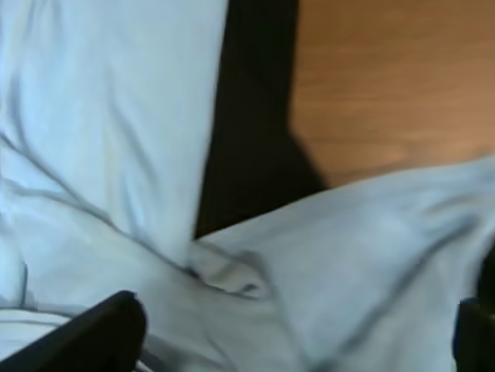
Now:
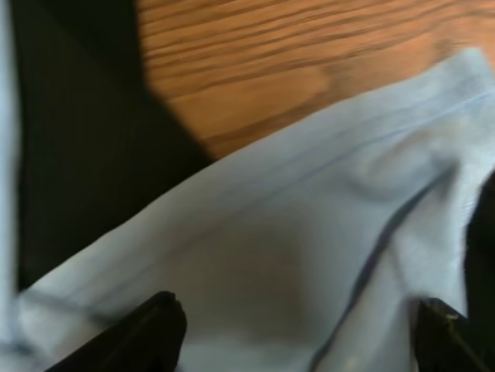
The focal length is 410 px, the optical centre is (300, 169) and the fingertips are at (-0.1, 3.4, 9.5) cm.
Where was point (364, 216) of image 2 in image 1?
[413, 242]
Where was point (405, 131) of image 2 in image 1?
[447, 195]
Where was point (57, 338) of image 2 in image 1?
[214, 270]
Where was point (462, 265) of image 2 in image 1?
[476, 283]
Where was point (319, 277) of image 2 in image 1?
[383, 269]
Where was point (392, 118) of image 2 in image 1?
[441, 186]
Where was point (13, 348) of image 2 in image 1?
[187, 271]
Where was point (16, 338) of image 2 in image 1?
[188, 266]
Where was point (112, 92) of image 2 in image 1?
[275, 131]
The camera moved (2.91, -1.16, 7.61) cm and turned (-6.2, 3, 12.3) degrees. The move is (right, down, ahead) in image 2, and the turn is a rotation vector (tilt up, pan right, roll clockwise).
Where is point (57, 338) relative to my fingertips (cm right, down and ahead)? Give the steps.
Same point in image 1: (214, 270)
Lens distortion: small
Corrected for the turn = (214, 270) rotated by (6.2, -3, -12.3) degrees = (212, 243)
Shift in x = 212 - 57 = 155 px
Pixels from centre = 212 - 300 = -88 px
Depth = (focal length · move right - pixels from centre · move ahead) / shift = (410 · 2.91 - (-88) · 7.61) / 155 = (1193.1 - (-669.68)) / 155 = 1862.78 / 155 = 12.0 cm
Right of the camera = (x - centre x) · depth / focal length = (57 - 300) · 12.0 / 410 = -7.1 cm
Down from the camera = (y - centre y) · depth / focal length = (338 - 169) · 12.0 / 410 = 4.9 cm
From the fingertips = (right, down, depth) - fingertips = (-7.1, 4.9, 12.0) - (-0.1, 3.4, 9.5) = (-7.0, 1.5, 2.5) cm
Between the fingers? no
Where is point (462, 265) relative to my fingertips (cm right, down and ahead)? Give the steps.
Same point in image 1: (476, 283)
Lens distortion: small
Corrected for the turn = (476, 283) rotated by (6.2, -3, -12.3) degrees = (463, 199)
Shift in y = 199 - 265 = -66 px
Pixels from centre = 199 - 169 = 30 px
Depth = (focal length · move down - pixels from centre · move ahead) / shift = (410 · (-1.16) - 30 · 7.61) / (-66) = (-475.6 - 228.3) / (-66) = -703.9 / (-66) = 10.7 cm
Right of the camera = (x - centre x) · depth / focal length = (462 - 300) · 10.7 / 410 = 4.2 cm
Down from the camera = (y - centre y) · depth / focal length = (265 - 169) · 10.7 / 410 = 2.5 cm
From the fingertips = (right, down, depth) - fingertips = (4.2, 2.5, 10.7) - (-0.1, 3.4, 9.5) = (4.3, -0.9, 1.2) cm
Between the fingers? maybe
